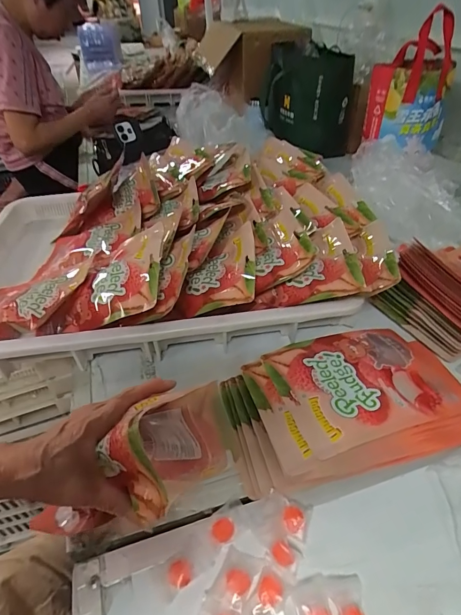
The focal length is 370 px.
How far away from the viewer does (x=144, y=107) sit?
151.3cm

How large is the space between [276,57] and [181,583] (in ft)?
4.170

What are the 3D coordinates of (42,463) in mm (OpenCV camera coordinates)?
(-148, 123, 292)

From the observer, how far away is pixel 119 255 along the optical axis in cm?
55.6

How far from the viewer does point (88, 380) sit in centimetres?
52.5

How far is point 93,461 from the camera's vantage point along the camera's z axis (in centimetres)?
29.3

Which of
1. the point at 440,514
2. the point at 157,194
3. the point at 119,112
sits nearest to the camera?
the point at 440,514

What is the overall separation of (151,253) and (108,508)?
32.3 centimetres

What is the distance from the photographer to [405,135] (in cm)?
85.2

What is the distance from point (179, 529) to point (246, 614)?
0.094m

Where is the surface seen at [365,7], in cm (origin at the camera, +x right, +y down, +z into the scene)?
(49.0, -108.9, 134.4)

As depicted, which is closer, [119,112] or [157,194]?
[157,194]

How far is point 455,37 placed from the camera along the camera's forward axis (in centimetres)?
79.0

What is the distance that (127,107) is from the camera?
1.441 metres

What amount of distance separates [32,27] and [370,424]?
1527mm

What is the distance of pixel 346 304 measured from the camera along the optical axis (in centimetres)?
51.4

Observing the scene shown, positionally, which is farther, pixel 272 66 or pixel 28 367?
pixel 272 66

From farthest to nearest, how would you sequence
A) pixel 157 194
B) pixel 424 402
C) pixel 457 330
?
pixel 157 194 > pixel 457 330 > pixel 424 402

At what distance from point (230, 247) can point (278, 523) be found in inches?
14.40

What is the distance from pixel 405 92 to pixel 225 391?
77.7 centimetres

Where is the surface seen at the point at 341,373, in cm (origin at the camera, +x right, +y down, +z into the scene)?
(13.8, 8.2, 45.8)

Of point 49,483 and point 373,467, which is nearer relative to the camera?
point 49,483

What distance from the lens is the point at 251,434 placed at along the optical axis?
42.9 centimetres
